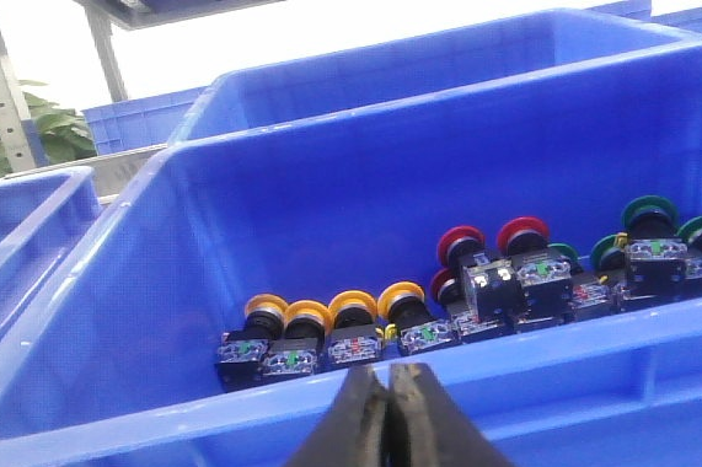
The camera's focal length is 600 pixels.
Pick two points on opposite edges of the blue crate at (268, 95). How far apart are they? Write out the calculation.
Actual size ≈ 43.0 cm
Opposite edges: (189, 111), (638, 23)
Size in the image = √((638 - 189)² + (111 - 23)²) = 458 px
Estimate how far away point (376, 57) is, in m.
0.74
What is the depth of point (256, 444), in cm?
18.1
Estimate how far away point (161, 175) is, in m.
0.41
